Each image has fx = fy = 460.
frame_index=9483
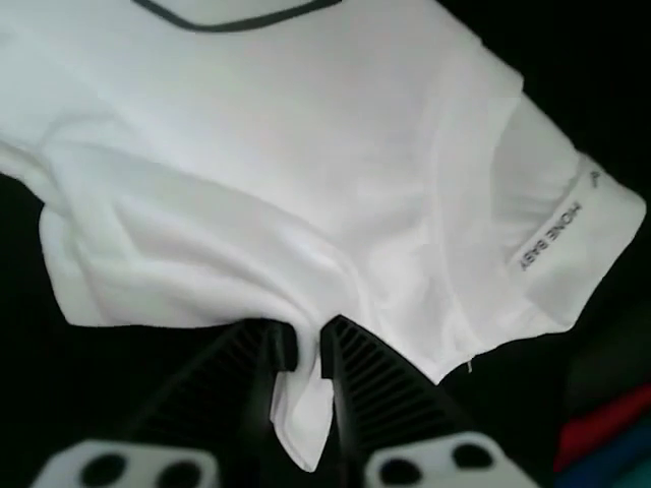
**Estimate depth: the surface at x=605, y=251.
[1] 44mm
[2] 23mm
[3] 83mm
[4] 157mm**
4

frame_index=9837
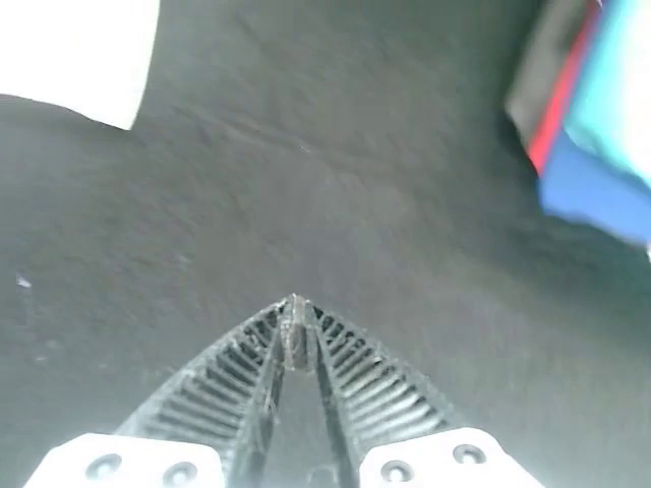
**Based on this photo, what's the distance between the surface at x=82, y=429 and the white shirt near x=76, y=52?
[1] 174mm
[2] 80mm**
1

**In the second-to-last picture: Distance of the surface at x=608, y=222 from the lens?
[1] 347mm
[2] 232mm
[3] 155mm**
3

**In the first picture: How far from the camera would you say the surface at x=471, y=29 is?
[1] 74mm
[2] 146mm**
2

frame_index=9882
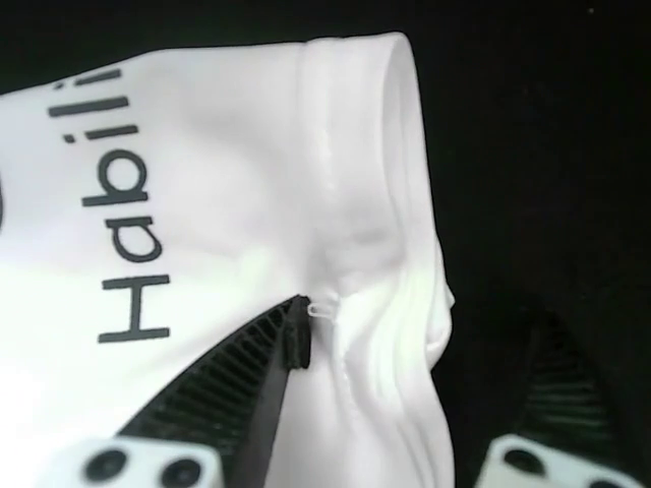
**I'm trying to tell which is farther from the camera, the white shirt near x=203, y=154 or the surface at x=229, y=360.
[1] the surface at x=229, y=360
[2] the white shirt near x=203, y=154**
2

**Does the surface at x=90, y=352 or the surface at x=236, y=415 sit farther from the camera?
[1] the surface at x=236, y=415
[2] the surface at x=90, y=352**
2

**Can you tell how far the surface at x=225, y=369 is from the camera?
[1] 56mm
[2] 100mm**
2

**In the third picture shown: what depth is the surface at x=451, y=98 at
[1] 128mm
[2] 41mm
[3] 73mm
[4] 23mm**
1

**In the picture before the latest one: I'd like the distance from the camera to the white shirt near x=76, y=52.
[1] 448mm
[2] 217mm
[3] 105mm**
2

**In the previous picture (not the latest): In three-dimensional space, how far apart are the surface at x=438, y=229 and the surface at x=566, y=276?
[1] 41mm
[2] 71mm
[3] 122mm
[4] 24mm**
2

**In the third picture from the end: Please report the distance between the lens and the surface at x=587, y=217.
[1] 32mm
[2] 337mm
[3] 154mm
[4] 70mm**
3

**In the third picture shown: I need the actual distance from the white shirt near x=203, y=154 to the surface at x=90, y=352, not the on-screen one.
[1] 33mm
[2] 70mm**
2

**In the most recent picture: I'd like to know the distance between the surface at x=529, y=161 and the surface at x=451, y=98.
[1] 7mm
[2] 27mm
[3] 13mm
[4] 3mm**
2

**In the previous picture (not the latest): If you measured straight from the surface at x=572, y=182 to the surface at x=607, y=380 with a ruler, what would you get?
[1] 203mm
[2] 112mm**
2

